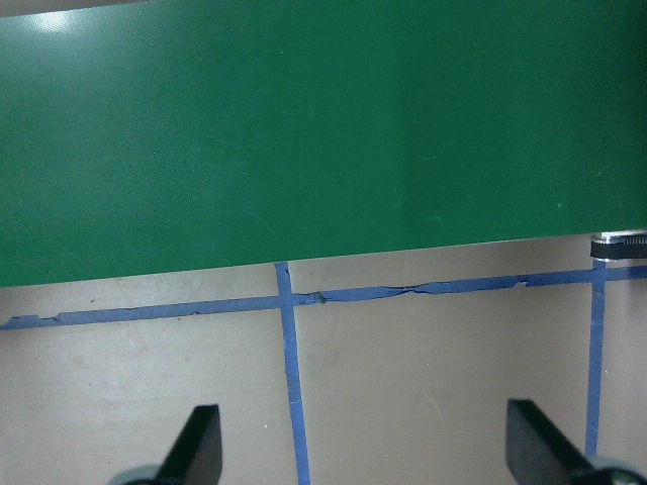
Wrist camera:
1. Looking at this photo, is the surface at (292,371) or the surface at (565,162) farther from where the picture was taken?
I'd go with the surface at (292,371).
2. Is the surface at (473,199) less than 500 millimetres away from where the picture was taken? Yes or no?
yes
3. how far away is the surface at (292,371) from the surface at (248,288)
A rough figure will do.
About 76 millimetres apart.
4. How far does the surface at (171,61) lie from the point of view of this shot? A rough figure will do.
It's about 257 millimetres away.
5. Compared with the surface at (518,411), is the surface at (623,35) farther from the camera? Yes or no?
yes
